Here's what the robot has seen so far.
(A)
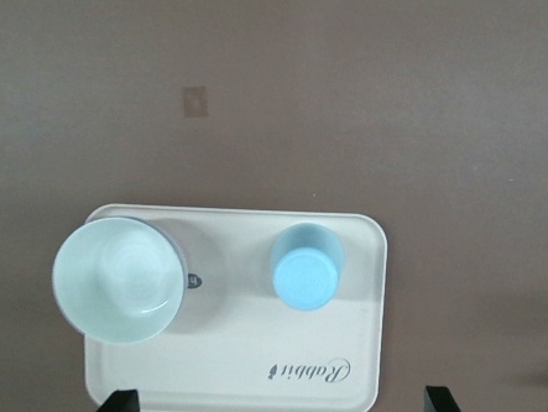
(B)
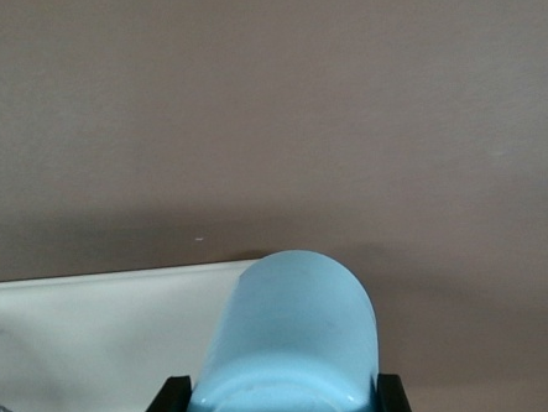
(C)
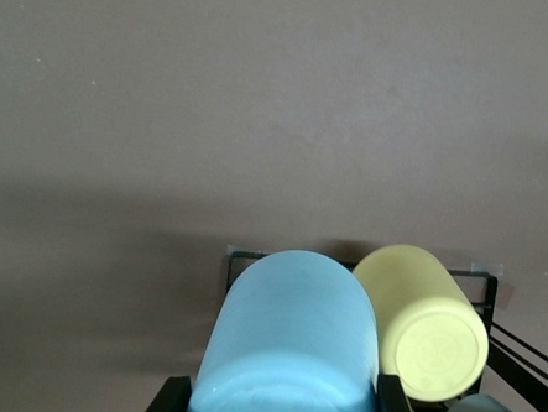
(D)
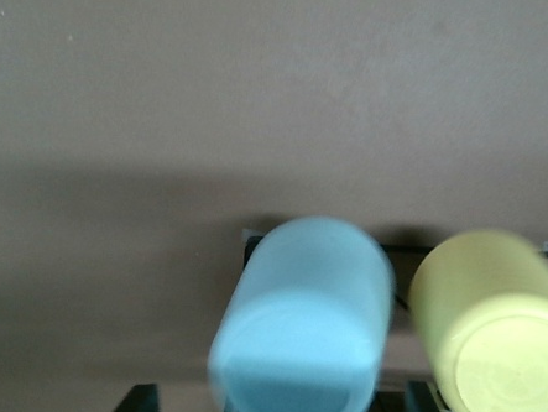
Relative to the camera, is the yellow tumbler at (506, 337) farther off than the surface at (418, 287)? No.
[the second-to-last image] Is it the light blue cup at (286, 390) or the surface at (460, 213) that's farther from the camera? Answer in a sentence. Seen from the camera, of the light blue cup at (286, 390) and the surface at (460, 213) the further one is the surface at (460, 213).
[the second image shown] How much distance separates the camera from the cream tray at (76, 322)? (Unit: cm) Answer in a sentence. From where the picture was taken, the cream tray at (76, 322) is about 26.9 centimetres away.
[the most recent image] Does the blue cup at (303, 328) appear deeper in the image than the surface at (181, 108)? No.
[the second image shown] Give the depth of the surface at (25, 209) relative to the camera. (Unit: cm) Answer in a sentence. Relative to the camera, the surface at (25, 209) sits at a depth of 26.8 centimetres.
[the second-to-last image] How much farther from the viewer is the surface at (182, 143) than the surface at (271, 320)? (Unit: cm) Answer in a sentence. The surface at (182, 143) sits deeper in the scene than the surface at (271, 320), by 21.8 centimetres.
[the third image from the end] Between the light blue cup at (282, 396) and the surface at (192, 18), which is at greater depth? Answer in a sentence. Depth comparison of the light blue cup at (282, 396) and the surface at (192, 18): the farther is the surface at (192, 18).
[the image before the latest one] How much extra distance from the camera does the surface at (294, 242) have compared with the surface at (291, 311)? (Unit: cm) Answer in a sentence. Along the optical axis, the surface at (294, 242) lies beyond the surface at (291, 311) by 22.9 centimetres.
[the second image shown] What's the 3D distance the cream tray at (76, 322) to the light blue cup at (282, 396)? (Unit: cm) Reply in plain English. Straight-line distance, the cream tray at (76, 322) to the light blue cup at (282, 396): 17.8 centimetres.
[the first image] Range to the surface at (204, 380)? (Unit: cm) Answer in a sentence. From where the picture was taken, the surface at (204, 380) is about 51.1 centimetres away.
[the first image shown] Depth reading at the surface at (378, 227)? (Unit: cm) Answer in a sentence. Looking through the camera, the surface at (378, 227) is about 47.5 centimetres away.
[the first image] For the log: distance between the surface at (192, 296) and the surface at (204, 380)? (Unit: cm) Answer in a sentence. A string stretched from the surface at (192, 296) to the surface at (204, 380) would measure 9.2 centimetres.
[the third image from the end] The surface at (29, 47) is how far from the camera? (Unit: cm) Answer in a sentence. The camera is separated from the surface at (29, 47) by 26.0 centimetres.
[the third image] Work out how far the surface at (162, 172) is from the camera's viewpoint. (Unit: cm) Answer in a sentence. From the lens, the surface at (162, 172) is about 37.3 centimetres away.
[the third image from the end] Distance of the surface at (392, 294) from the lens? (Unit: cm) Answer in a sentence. From where the picture was taken, the surface at (392, 294) is about 25.6 centimetres away.
